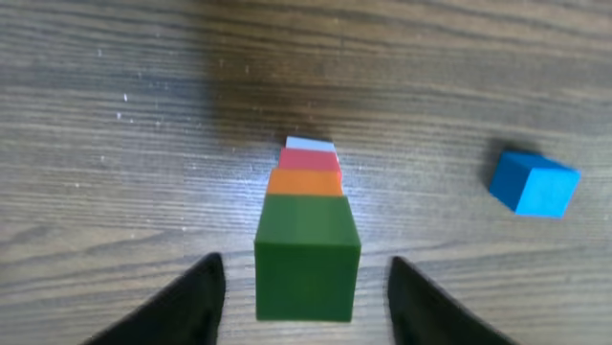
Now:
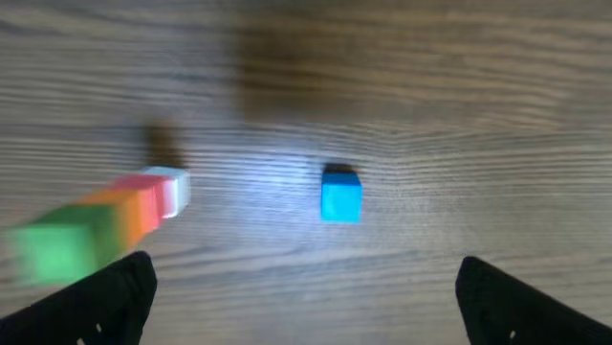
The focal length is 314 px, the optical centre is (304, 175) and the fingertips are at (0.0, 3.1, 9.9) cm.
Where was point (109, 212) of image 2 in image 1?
[347, 207]
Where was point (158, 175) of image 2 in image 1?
[325, 151]
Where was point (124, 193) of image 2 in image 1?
[320, 176]
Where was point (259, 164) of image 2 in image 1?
[424, 139]
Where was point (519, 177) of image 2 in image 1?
out of view
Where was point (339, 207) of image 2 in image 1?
[547, 199]
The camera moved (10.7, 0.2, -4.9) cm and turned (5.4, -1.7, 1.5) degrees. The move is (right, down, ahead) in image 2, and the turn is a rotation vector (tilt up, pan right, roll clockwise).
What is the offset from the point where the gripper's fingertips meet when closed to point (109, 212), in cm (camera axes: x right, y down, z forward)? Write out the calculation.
Match in image 1: (347, 207)
Lens distortion: small
With the camera's turn undone = (347, 207) rotated by (-5.4, 1.7, -1.5) degrees = (358, 236)
Parallax in x = 358 - 109 = 249 px
Pixels from centre = 358 - 304 = 54 px
Depth = (focal length · move right - pixels from centre · move ahead) / parallax = (314 · 10.7 - 54 · (-4.9)) / 249 = (3359.8 - (-264.6)) / 249 = 3624.4 / 249 = 14.6 cm
Right of the camera = (x - centre x) · depth / focal length = (109 - 304) · 14.6 / 314 = -9.1 cm
Down from the camera = (y - centre y) · depth / focal length = (212 - 175) · 14.6 / 314 = 1.7 cm
Offset = (right, down, depth) - fingertips = (-9.1, 1.7, 14.6) - (0.0, 3.1, 9.9) = (-9.1, -1.4, 4.7) cm
Would closing now pinch that exact spot? no
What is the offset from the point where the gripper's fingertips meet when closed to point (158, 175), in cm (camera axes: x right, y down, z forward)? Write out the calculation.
Match in image 1: (325, 151)
Lens distortion: small
With the camera's turn undone = (325, 151) rotated by (-5.4, 1.7, -1.5) degrees = (334, 180)
Parallax in x = 334 - 158 = 176 px
Pixels from centre = 334 - 304 = 30 px
Depth = (focal length · move right - pixels from centre · move ahead) / parallax = (314 · 10.7 - 30 · (-4.9)) / 176 = (3359.8 - (-147)) / 176 = 3506.8 / 176 = 19.9 cm
Right of the camera = (x - centre x) · depth / focal length = (158 - 304) · 19.9 / 314 = -9.3 cm
Down from the camera = (y - centre y) · depth / focal length = (175 - 175) · 19.9 / 314 = 0.0 cm
Offset = (right, down, depth) - fingertips = (-9.3, 0.0, 19.9) - (0.0, 3.1, 9.9) = (-9.3, -3.1, 10.0) cm
Would closing now pinch that exact spot? no
